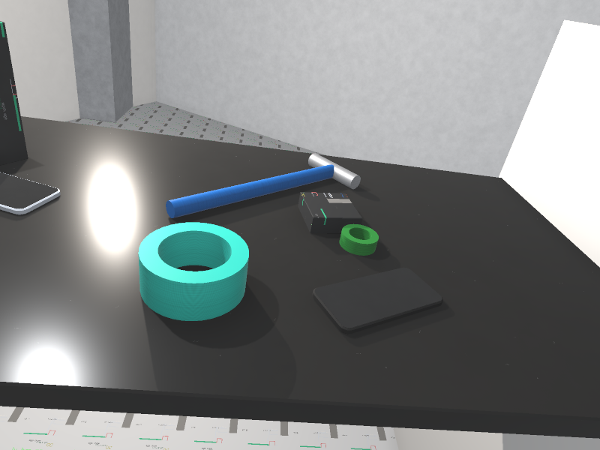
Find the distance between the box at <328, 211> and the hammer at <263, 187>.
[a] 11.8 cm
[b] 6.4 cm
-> [a]
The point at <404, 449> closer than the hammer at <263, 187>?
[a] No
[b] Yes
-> [a]
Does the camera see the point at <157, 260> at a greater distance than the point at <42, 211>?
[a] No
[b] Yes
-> [a]
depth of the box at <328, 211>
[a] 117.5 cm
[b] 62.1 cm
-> [b]
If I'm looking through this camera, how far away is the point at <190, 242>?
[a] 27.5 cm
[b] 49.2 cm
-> [b]
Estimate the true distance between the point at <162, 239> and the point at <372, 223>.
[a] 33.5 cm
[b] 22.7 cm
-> [a]
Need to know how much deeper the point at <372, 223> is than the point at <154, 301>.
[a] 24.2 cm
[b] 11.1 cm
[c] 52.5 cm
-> [a]
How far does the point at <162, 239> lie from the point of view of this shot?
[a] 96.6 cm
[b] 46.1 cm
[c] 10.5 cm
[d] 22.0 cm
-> [b]
